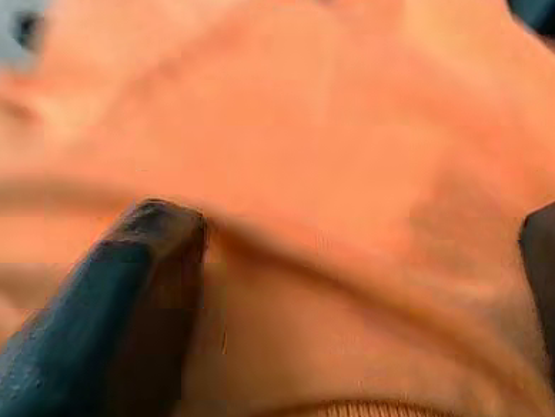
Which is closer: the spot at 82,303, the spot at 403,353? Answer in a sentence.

Looking at the spot at 82,303 and the spot at 403,353, the camera sits closer to the spot at 82,303.

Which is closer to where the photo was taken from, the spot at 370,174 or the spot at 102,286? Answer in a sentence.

For the spot at 370,174 versus the spot at 102,286, closer to the camera is the spot at 102,286.

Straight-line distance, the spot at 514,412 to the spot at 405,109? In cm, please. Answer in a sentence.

The distance separating the spot at 514,412 and the spot at 405,109 is roughly 6.6 centimeters.

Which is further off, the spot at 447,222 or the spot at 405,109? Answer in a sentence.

Of the spot at 447,222 and the spot at 405,109, the camera is farther from the spot at 405,109.

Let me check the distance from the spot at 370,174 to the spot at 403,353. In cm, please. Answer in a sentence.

The real-world distance between the spot at 370,174 and the spot at 403,353 is approximately 3.8 centimeters.

